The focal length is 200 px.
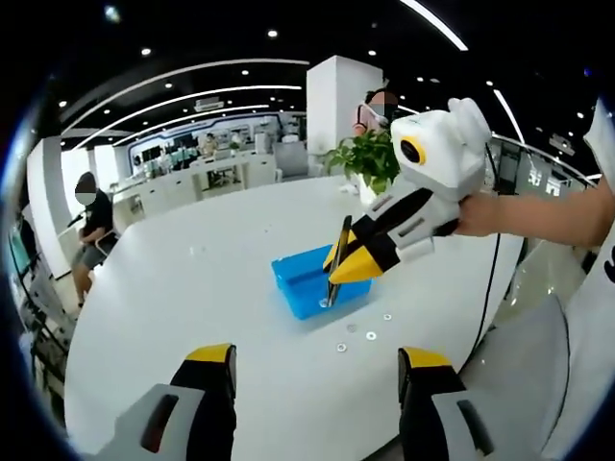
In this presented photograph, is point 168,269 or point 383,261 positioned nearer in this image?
point 383,261

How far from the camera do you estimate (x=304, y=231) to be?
1.972 ft

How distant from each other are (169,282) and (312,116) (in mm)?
3317

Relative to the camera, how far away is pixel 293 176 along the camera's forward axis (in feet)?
7.88

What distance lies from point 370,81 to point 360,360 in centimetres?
343.9

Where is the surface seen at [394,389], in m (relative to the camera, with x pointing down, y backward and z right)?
(0.194, -0.217, 0.103)

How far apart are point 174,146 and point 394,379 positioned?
17.541 feet

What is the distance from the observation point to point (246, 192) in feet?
3.24

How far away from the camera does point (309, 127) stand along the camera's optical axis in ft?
9.71

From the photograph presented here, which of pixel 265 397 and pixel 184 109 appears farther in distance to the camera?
pixel 184 109

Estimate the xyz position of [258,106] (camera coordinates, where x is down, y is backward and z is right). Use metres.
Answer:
(-3.616, -4.015, -1.552)

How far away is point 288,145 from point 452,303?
2491 millimetres

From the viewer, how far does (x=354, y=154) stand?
69.6cm

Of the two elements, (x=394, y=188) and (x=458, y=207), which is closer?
(x=458, y=207)

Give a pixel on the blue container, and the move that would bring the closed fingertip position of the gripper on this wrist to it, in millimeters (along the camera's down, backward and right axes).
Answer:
(300, 282), offset (10, -293, -42)

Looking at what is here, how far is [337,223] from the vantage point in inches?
25.81

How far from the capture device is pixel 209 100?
3264 millimetres

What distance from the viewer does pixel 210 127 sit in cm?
384.4
